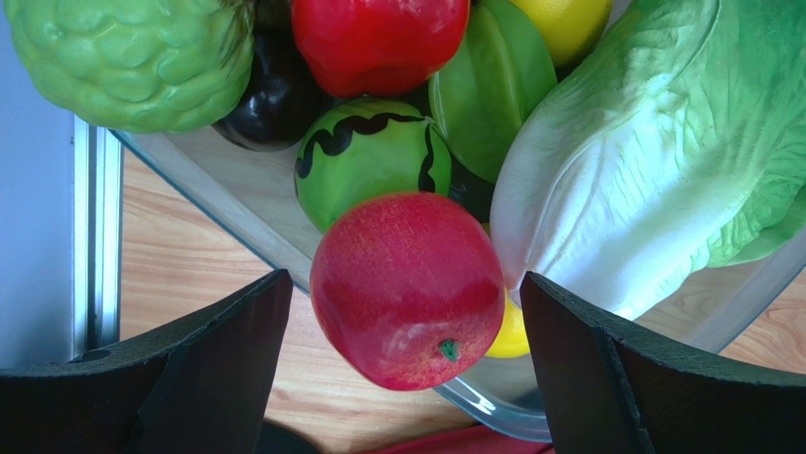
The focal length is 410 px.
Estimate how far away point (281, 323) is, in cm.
13.8
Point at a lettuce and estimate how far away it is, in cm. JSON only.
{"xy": [653, 142], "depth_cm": 14.7}
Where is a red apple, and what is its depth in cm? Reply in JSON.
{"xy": [397, 331], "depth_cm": 13.9}
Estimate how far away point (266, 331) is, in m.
0.121
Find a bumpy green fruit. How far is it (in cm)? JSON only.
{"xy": [133, 57], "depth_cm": 12.4}
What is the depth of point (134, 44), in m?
0.123
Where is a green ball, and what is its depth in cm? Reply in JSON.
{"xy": [364, 166], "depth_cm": 18.2}
